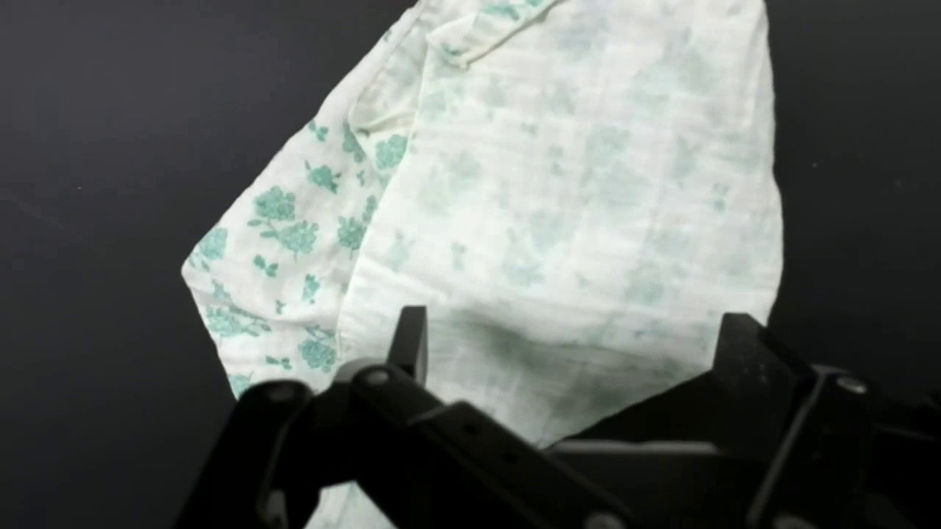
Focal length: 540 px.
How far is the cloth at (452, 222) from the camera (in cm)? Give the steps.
Actual span ≈ 19.1 cm
Endpoints: (218, 222), (781, 222)
Span in pixels = 781 - 218 = 563 px
Distance from the camera = focal length · actual span / span in pixels = 540 · 19.1 / 563 = 18.3 cm
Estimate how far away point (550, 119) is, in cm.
17.2
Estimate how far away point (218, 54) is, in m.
0.207
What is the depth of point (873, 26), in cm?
18.5
